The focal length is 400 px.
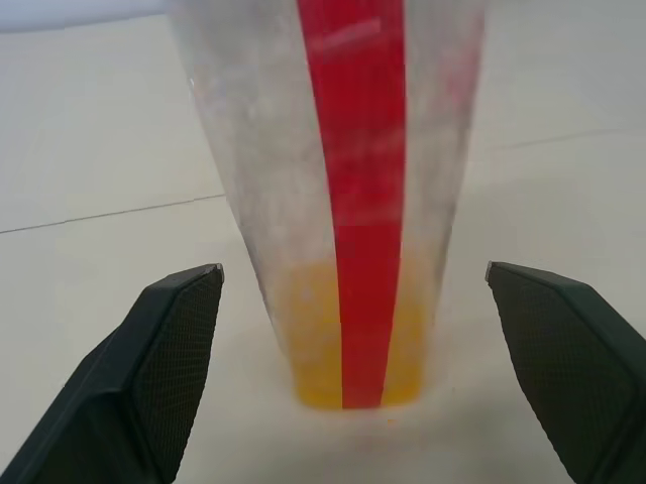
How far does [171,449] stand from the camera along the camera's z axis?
0.225 feet

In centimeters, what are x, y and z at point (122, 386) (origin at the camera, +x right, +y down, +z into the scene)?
(-2.9, 2.0, 5.7)

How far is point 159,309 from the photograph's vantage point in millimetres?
70

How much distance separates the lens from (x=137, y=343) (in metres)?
0.06

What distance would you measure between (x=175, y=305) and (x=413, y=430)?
0.286 ft

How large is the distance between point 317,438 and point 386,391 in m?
0.03

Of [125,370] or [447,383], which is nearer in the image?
[125,370]

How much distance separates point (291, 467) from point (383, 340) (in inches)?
1.80

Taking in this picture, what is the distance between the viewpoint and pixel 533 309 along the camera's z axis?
0.08 metres

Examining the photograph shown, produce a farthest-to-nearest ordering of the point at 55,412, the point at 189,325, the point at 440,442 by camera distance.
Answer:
the point at 440,442 > the point at 189,325 > the point at 55,412

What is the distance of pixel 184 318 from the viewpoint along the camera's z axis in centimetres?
7.5

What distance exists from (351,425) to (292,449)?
2.0 centimetres

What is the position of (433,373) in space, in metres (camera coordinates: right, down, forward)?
(0.035, 0.041, 0.126)

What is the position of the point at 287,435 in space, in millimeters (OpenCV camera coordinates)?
(-11, 58, 120)

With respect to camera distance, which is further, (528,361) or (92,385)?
(528,361)

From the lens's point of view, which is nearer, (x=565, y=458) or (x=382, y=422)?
(x=565, y=458)

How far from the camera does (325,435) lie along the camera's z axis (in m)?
0.12

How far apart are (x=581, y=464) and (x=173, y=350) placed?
0.238ft

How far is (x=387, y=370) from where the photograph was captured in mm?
126

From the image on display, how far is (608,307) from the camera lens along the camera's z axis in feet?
0.23

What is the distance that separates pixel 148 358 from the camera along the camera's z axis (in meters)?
0.06

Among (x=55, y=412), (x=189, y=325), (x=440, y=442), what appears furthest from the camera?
(x=440, y=442)
